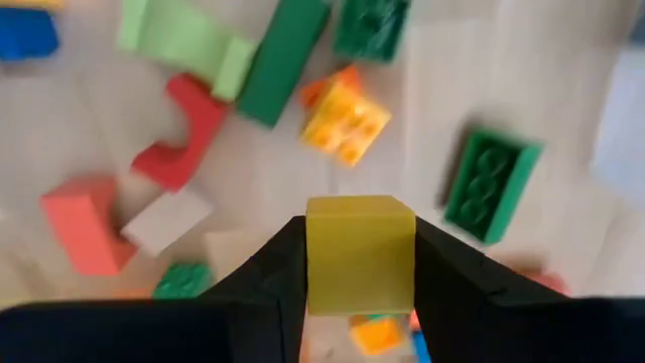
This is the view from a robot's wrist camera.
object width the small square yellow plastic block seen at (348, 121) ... 32 millimetres
